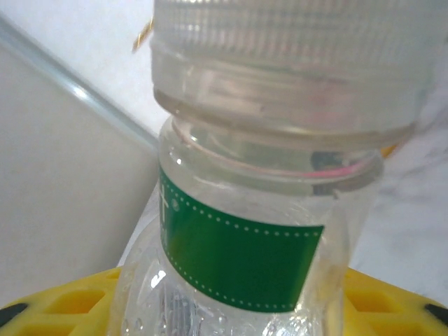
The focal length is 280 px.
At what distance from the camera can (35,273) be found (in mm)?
634

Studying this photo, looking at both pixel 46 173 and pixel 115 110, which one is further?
pixel 115 110

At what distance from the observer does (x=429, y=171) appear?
31.5 cm

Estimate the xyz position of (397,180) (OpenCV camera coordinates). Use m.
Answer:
(0.213, 0.013, 0.334)

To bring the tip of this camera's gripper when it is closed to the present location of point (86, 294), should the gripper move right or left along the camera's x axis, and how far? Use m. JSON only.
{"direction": "left", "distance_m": 0.036}

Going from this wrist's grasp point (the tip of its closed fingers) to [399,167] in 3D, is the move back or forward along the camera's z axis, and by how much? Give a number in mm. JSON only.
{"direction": "forward", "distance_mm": 249}

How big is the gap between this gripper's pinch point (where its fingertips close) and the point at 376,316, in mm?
47

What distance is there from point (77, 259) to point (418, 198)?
29.16 inches

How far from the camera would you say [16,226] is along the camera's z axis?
0.622 m

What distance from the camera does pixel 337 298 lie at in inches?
2.65

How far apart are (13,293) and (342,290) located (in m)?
0.762

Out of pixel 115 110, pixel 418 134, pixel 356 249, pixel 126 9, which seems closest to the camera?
pixel 356 249

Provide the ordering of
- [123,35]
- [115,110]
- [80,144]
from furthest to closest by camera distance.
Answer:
1. [115,110]
2. [80,144]
3. [123,35]

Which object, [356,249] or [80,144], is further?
[80,144]

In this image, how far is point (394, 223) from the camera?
0.310 m

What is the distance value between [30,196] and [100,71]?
0.352 meters

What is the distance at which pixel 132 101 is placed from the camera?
2.538ft

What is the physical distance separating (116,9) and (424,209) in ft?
1.956

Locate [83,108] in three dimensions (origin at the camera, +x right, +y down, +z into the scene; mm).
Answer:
(-400, -177, 780)

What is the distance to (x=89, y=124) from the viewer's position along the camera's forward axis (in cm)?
78.4

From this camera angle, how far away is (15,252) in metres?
0.614

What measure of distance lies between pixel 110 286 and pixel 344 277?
0.064 meters

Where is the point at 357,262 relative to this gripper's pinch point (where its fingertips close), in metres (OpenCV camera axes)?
(0.152, 0.070, 0.220)

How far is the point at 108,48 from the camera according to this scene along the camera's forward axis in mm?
623

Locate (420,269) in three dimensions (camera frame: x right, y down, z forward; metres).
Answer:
(0.194, 0.099, 0.270)

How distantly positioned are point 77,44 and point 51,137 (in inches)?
9.56

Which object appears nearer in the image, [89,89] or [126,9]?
[126,9]
